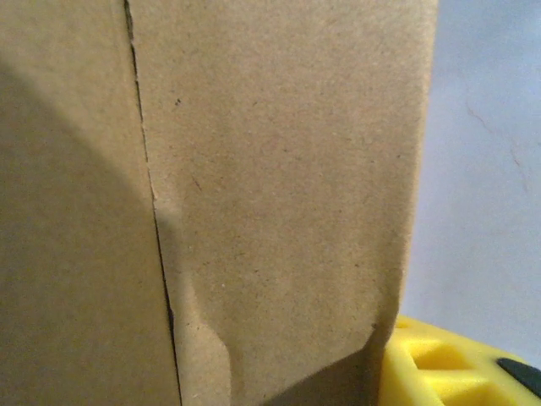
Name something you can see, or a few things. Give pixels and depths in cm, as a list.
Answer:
- cardboard (279,194): 6.3 cm

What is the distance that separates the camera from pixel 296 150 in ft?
0.200

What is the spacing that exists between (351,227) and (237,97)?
0.032 metres

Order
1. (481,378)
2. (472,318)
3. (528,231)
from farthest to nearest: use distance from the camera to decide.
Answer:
(472,318), (528,231), (481,378)

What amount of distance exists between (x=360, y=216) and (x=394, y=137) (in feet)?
0.052

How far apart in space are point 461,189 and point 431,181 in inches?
1.15

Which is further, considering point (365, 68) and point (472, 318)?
point (472, 318)

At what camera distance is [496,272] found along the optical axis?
27.3cm

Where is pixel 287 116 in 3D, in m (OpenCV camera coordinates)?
(0.003, -0.015, 0.060)

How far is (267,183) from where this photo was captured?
6.2 centimetres

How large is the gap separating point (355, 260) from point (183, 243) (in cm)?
3.4

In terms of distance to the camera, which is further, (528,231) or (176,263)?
(528,231)

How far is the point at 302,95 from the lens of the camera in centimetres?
5.9

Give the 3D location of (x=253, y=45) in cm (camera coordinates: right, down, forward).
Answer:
(-0.3, -2.7, 5.6)

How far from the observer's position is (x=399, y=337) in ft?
0.236

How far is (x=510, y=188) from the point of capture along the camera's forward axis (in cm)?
26.5

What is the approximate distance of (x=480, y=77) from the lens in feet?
0.926

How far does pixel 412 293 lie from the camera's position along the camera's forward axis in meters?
0.334
